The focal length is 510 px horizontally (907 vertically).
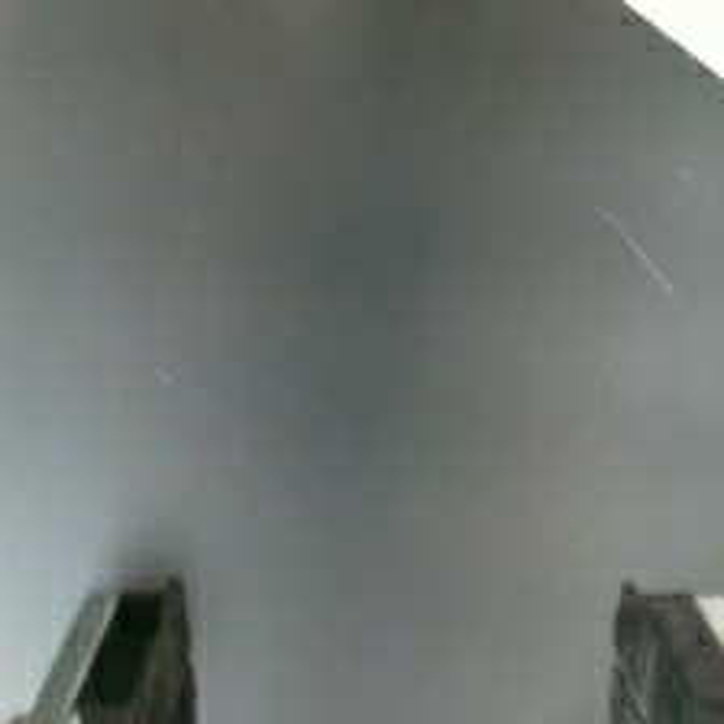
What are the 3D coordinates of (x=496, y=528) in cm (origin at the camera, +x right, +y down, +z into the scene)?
(4.0, 3.0, 15.8)

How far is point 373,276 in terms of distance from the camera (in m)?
0.152

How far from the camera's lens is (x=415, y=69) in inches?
5.86

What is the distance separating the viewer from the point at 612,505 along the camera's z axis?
0.159 meters

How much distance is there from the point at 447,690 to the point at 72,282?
5.20 inches

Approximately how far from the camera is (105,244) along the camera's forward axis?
5.85 inches

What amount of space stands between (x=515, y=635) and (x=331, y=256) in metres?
0.088

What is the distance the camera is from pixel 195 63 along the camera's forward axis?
5.77 inches

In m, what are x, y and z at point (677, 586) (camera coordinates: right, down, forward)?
(0.097, 0.041, 0.161)

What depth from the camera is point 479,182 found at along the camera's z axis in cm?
15.1

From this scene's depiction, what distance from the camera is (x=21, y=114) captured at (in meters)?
0.146

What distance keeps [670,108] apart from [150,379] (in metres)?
0.161

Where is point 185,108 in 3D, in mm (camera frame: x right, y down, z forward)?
(-52, -40, 147)

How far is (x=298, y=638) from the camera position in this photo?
0.516 feet

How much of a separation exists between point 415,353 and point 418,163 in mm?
32

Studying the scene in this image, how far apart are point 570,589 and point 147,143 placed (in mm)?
148

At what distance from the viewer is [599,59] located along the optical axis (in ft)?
0.493

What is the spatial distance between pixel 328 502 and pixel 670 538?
0.107m
